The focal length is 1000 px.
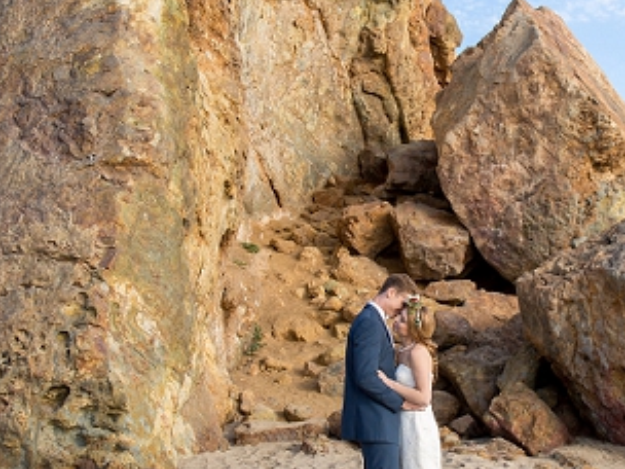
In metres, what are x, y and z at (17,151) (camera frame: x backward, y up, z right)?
(-8.95, 0.72, -2.51)

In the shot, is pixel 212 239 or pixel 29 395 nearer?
pixel 29 395

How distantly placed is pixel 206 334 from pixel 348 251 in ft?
13.8

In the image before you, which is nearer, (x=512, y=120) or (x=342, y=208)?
(x=512, y=120)

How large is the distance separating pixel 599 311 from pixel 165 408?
394cm

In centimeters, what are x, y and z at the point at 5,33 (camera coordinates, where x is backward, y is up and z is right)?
(-950, 183, -277)

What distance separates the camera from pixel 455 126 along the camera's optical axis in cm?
1363

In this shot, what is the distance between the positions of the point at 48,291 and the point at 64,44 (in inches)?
92.0

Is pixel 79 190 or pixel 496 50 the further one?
pixel 496 50

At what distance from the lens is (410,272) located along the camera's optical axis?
1379 centimetres

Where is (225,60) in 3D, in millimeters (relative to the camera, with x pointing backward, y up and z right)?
(-11530, 1969, -974)

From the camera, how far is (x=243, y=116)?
1203 centimetres

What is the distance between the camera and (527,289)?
9660 millimetres

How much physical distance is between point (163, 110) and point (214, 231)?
6.80 ft

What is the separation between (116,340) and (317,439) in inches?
86.8

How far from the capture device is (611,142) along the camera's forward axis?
13.0m

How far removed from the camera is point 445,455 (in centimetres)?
872

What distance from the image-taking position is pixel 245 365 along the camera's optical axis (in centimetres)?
1202

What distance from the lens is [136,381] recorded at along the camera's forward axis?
27.1ft

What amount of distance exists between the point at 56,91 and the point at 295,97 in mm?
7764

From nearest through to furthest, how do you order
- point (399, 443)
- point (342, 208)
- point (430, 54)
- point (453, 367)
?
point (399, 443) < point (453, 367) < point (342, 208) < point (430, 54)

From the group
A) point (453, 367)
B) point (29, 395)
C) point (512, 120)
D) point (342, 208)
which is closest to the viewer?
point (29, 395)

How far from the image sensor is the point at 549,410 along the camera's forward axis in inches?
367
